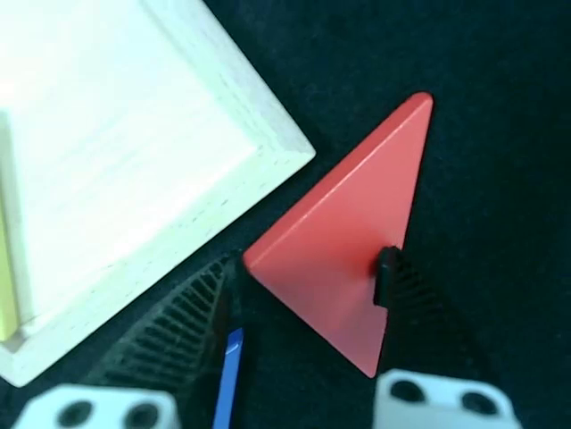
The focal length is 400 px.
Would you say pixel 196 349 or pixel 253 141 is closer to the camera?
pixel 196 349

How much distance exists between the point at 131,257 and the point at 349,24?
0.090 meters

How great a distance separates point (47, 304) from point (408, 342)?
10.8cm

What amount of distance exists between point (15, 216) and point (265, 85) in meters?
0.081

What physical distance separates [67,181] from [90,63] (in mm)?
33

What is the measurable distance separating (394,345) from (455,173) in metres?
0.057

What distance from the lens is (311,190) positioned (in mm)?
116

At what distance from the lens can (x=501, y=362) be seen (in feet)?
0.480

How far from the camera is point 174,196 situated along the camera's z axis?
11.7 centimetres

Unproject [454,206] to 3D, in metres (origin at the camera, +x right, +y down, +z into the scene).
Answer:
(0.053, 0.000, 0.123)

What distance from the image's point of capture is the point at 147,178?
0.114m

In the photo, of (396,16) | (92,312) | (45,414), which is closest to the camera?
(45,414)

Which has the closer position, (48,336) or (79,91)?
(79,91)

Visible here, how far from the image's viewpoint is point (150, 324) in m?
0.096

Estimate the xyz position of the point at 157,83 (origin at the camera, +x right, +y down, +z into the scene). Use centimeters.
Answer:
(-3.2, -3.2, 10.6)

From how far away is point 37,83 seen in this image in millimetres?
106

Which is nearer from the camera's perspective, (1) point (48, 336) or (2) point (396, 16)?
(2) point (396, 16)

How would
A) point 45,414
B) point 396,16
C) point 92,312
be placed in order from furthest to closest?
point 92,312 → point 396,16 → point 45,414

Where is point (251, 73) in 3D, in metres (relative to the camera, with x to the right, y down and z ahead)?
(-0.008, -0.034, 0.104)

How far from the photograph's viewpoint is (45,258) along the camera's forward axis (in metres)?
0.122

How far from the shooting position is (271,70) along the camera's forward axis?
107 millimetres

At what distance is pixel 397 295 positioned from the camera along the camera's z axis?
0.104m

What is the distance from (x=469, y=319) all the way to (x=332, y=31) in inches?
4.06
